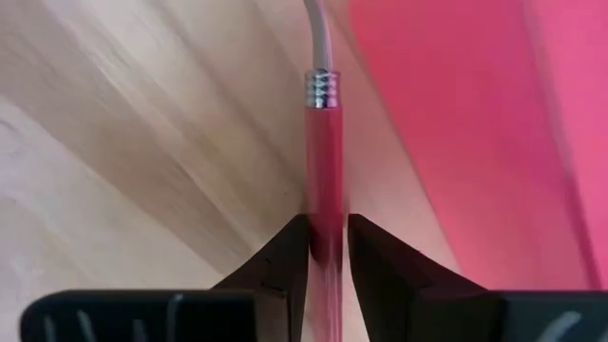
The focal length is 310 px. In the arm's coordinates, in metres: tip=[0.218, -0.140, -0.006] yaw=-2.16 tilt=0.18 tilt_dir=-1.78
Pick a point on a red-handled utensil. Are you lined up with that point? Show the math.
Red-handled utensil: at (323, 142)
Going straight down, the gripper lands at: (331, 225)
Gap right in the image: about -0.006 m
Gap up in the image: about 0.031 m
Image right, in the arm's axes = (cos(yaw), sin(yaw)) = (cos(-2.16), sin(-2.16)) = (-0.556, -0.831)
Image up, in the arm's axes = (-sin(yaw), cos(yaw)) = (0.831, -0.556)
Move = gap right * image right + gap up * image up = -0.006 * (-0.556, -0.831) + 0.031 * (0.831, -0.556) = (0.029, -0.012) m
Goal = tip + move = (0.218, -0.140) + (0.029, -0.012) = (0.247, -0.152) m
Distance to move = sqrt(0.029^2 + (-0.012)^2) = 0.031 m
Lined up (within 0.02 m)? 0.031 >= 0.02, so no
